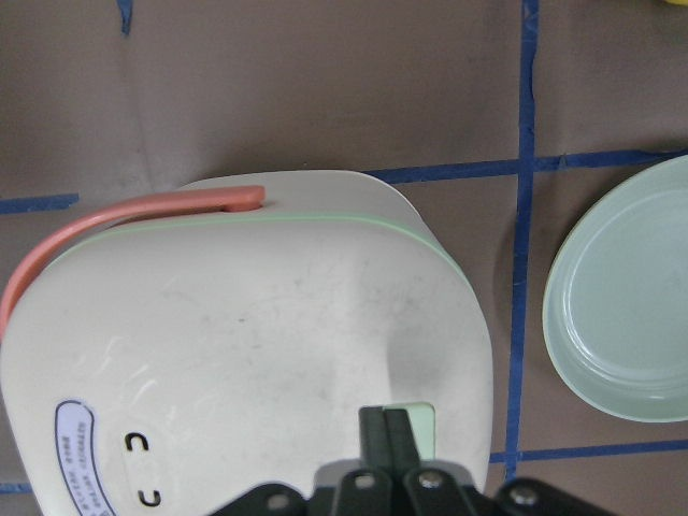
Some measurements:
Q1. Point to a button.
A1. column 421, row 412

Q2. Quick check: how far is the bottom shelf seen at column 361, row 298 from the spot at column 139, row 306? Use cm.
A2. I can't find the bottom shelf in this picture.

